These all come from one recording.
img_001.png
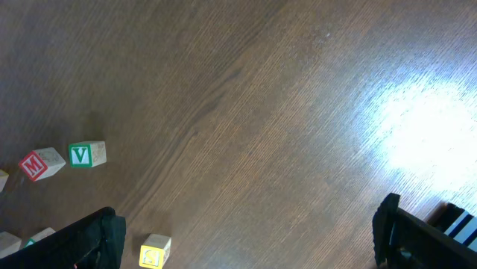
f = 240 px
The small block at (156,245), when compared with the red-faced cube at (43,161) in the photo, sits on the right.
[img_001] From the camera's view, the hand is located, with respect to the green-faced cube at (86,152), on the right.
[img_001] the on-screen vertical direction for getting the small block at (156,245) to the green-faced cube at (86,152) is up
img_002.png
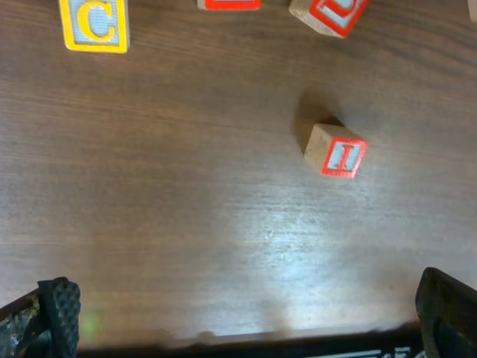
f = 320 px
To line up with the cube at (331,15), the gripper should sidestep right.
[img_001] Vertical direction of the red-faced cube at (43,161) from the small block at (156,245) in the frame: up
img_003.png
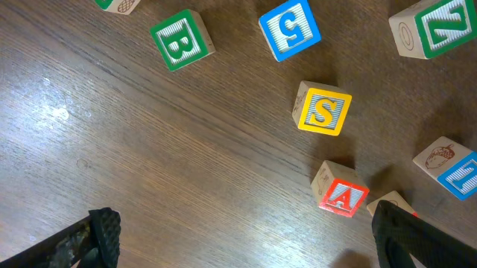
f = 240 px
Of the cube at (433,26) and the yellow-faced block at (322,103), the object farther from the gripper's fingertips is the cube.
